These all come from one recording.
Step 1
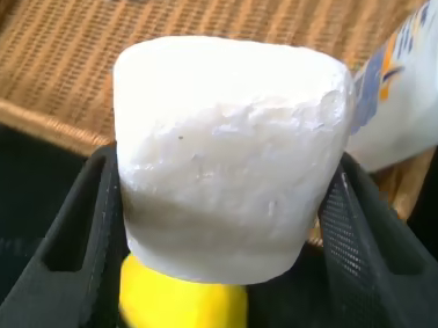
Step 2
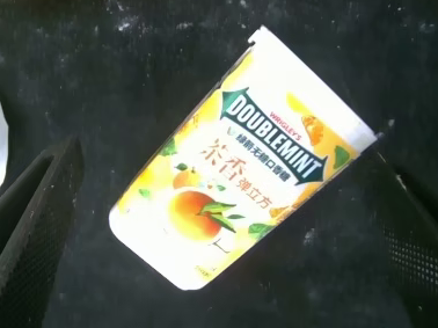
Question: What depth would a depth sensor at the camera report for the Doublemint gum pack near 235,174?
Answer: About 10.9 cm.

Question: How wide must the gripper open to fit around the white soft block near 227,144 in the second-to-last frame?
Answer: About 6.2 cm.

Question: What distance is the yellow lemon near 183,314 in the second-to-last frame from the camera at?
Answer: About 20.0 cm.

